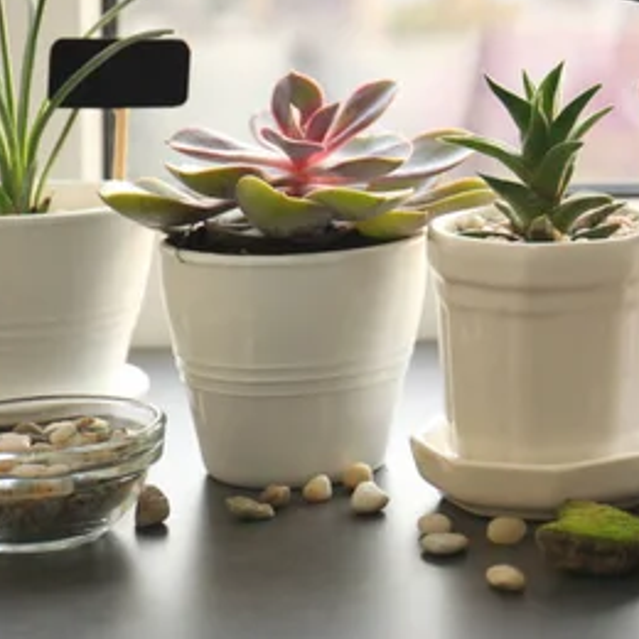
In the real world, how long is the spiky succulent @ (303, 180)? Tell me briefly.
Roughly 13.0 cm.

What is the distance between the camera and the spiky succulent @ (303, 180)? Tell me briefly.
Looks like 99.7 cm.

